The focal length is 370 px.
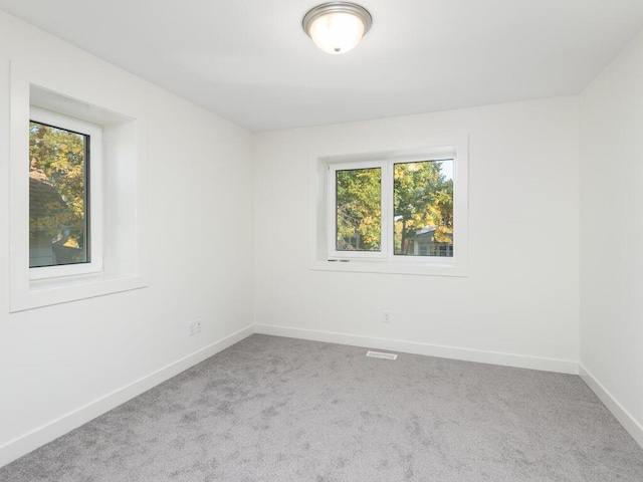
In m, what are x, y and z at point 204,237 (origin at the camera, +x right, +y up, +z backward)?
(-1.06, 0.03, -3.33)

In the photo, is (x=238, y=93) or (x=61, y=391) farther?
(x=238, y=93)

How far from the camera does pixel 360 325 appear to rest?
12.1ft

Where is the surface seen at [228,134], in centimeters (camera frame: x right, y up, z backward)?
(-93, 107, -365)

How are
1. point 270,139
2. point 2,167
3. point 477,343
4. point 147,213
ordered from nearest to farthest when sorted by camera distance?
point 2,167, point 147,213, point 477,343, point 270,139

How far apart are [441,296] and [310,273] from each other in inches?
52.3

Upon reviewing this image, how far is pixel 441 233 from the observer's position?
368 centimetres

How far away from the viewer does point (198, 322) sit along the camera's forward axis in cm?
324

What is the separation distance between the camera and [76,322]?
222cm

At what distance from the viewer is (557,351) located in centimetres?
303

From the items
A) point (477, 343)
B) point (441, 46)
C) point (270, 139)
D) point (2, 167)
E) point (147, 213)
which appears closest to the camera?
point (2, 167)

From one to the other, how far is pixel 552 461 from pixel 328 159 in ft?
10.1

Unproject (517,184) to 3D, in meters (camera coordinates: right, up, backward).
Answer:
(1.66, 0.48, -3.10)

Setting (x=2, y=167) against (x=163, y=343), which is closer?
(x=2, y=167)

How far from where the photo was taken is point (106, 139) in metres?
2.69

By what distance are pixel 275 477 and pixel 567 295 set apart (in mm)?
2651

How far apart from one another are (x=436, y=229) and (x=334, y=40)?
230 cm

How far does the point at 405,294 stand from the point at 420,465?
182 cm

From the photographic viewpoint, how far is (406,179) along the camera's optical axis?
3.82 meters

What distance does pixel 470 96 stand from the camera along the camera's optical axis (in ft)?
9.78

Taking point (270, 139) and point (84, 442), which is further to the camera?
point (270, 139)

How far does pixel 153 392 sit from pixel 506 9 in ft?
10.5

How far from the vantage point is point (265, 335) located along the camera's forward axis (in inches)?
158
